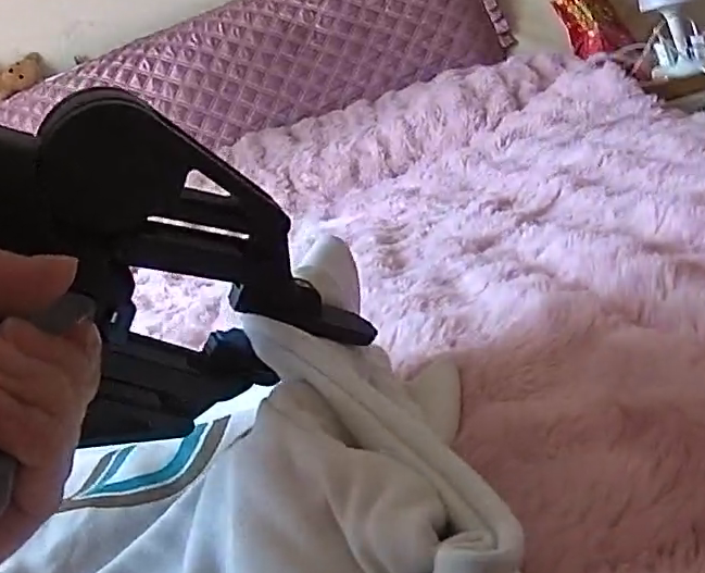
Tell me if point [505, 175] is farther away than point [684, 277]. Yes
Check if point [543, 476] is closer to camera than point [411, 97]. Yes
Could you figure out which of point [593, 21] and point [668, 233] is farther away? Of point [593, 21] and point [668, 233], the more remote from the camera is point [593, 21].
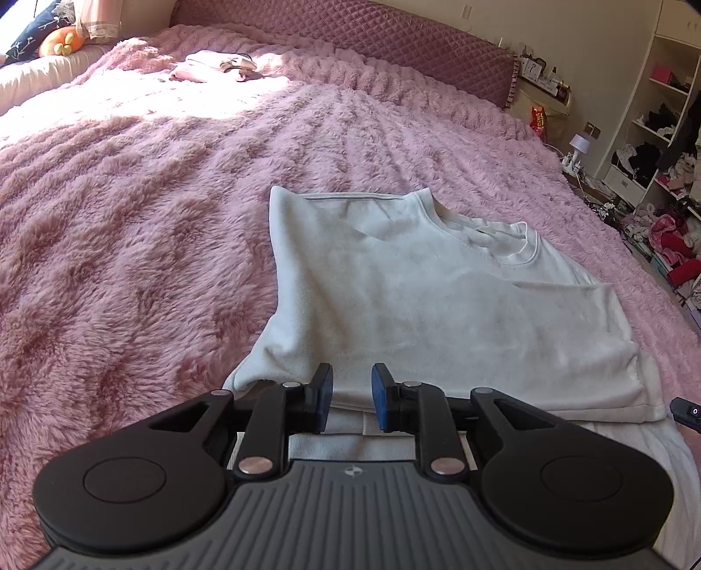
Tell me if point [429, 378] is farther away than point [470, 104]. No
Check if point [484, 76] is closer to camera than point [277, 67]. No
Could you figure out which of point [238, 153] and point [387, 333] is farther away? Of point [238, 153] and point [387, 333], the more remote from the camera is point [238, 153].
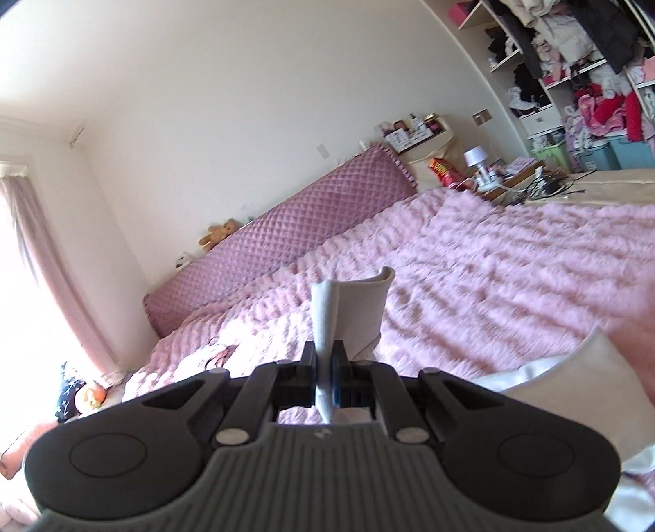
Check if point [386, 122] is closer to camera than point [487, 217]. No
Could you figure out which of point [437, 28] and point [441, 243] is farther away? Of point [437, 28] and point [441, 243], the more remote from the camera is point [437, 28].
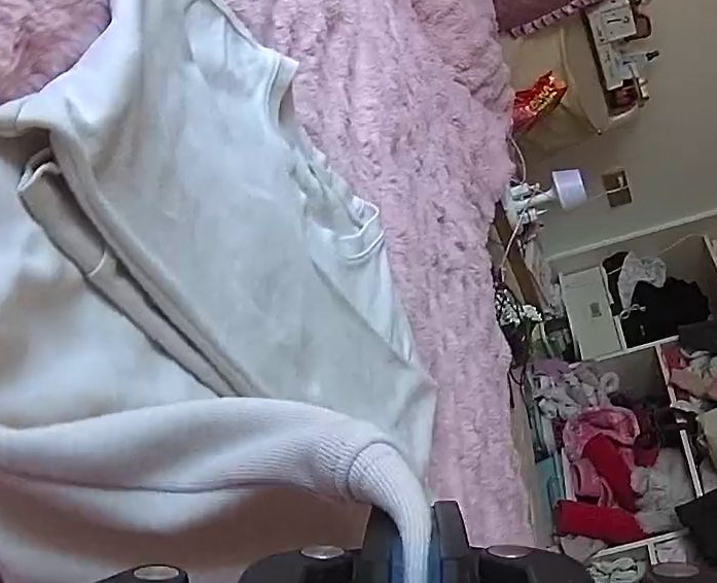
Check if point [388, 77] is closer to camera than point [255, 299]. No
Could you figure out which of point [675, 341] and point [477, 244] is farther away? Of point [675, 341] and point [477, 244], the more remote from the camera is point [675, 341].
